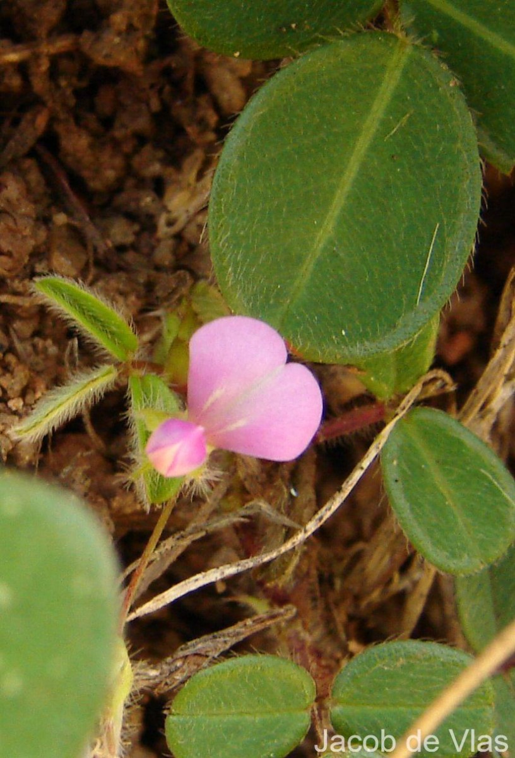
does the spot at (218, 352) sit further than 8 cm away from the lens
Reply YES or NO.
NO.
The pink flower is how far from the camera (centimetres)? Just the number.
4.8
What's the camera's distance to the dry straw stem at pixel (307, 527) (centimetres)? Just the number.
5.6
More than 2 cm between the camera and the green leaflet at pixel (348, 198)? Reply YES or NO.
YES.
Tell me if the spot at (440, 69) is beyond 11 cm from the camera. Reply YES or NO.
NO.
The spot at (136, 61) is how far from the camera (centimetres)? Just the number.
5.9
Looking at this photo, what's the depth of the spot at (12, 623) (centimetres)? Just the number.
3.8
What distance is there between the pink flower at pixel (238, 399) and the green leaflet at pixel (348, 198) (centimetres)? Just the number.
1.0
